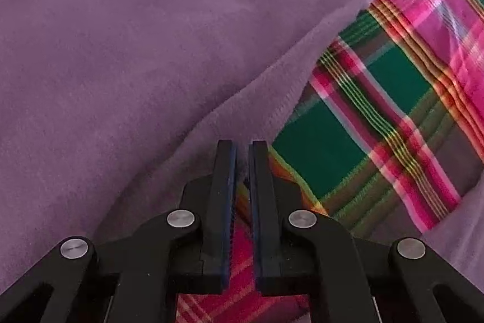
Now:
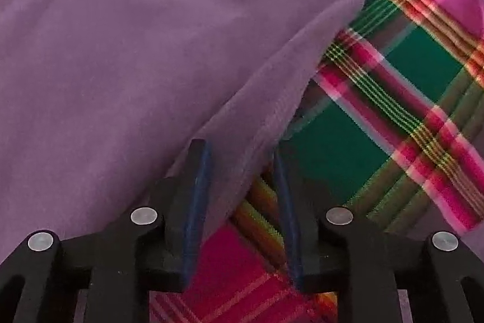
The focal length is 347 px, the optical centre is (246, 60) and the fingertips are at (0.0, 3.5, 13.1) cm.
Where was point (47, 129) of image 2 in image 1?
[46, 93]
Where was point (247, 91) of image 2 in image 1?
[259, 83]
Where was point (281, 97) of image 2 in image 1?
[289, 93]
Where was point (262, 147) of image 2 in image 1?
[268, 136]
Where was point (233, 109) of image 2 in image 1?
[246, 98]
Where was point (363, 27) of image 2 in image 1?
[349, 37]
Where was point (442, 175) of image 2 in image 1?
[409, 178]
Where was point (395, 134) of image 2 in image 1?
[372, 136]
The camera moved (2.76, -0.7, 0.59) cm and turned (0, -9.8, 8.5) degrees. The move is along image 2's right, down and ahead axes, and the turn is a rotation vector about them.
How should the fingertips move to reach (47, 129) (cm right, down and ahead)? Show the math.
In image 1: (46, 93)
Lens distortion: large, but it has little effect on this depth
With the camera's turn undone = (46, 93) rotated by (0, 9.8, -8.5) degrees = (125, 113)
Shift in x = 125 - 47 = 78 px
Pixels from centre = 125 - 246 = -121 px
Depth = (focal length * move right - pixels from centre * move ahead) / shift = (347 * 2.76 - (-121) * 0.59) / 78 = (957.72 - (-71.39)) / 78 = 1029.11 / 78 = 13.2 cm
Right of the camera: about -8.7 cm
Down from the camera: about 3.0 cm
From the fingertips = (right, down, depth) - fingertips = (-8.7, 3.0, 13.2) - (0.0, 3.5, 13.1) = (-8.7, -0.5, 0.1) cm
Between the fingers? no
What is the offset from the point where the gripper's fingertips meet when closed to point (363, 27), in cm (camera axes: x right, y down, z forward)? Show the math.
In image 1: (349, 37)
Lens distortion: small
With the camera's turn undone = (349, 37) rotated by (0, 9.8, -8.5) degrees = (413, 15)
Shift in x = 413 - 363 = 50 px
Pixels from centre = 413 - 246 = 167 px
Depth = (focal length * move right - pixels from centre * move ahead) / shift = (347 * 2.76 - 167 * 0.59) / 50 = (957.72 - 98.53) / 50 = 859.19 / 50 = 17.2 cm
Right of the camera: about 6.0 cm
Down from the camera: about -1.7 cm
From the fingertips = (right, down, depth) - fingertips = (6.0, -1.7, 17.2) - (0.0, 3.5, 13.1) = (6.0, -5.2, 4.1) cm
Between the fingers? no
